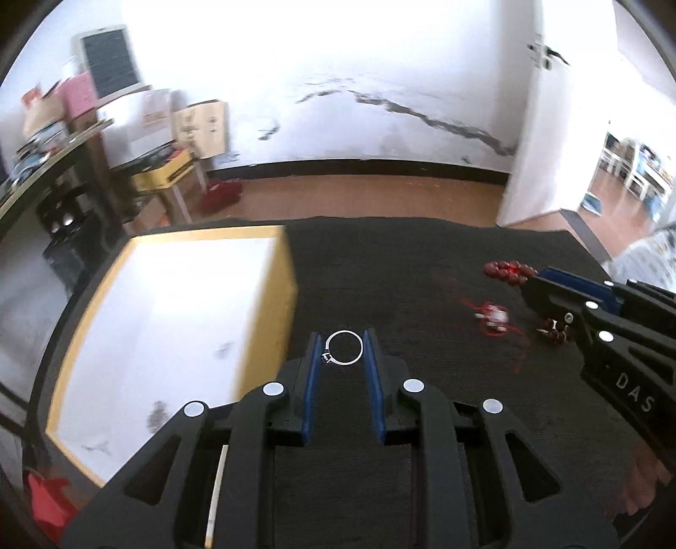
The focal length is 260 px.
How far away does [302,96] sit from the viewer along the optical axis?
1.194m

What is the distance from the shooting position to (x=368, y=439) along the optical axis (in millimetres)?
221

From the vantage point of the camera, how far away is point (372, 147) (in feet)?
4.627

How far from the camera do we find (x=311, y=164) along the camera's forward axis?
4.931ft

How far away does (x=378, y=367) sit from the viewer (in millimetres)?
88

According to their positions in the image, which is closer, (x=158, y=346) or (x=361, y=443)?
(x=361, y=443)

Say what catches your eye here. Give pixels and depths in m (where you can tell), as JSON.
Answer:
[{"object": "thin silver ring", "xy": [344, 347]}, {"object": "yellow box", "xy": [169, 321], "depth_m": 0.318}]

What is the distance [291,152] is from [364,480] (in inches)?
63.40

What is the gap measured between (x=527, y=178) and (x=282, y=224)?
119.0 cm

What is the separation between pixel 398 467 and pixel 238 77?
1.702 m

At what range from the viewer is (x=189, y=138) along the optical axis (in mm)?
1193

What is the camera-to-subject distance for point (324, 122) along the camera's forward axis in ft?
4.292

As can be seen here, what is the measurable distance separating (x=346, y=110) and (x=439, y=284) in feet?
4.268

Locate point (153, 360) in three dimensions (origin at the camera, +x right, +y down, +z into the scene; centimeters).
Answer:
(-25.5, 11.9, 27.4)

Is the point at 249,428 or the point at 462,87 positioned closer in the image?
the point at 249,428

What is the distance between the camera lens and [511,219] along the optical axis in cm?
113.2

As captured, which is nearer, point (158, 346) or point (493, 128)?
point (158, 346)

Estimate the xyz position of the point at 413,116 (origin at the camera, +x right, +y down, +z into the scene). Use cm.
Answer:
(42.7, -90.7, 124.5)
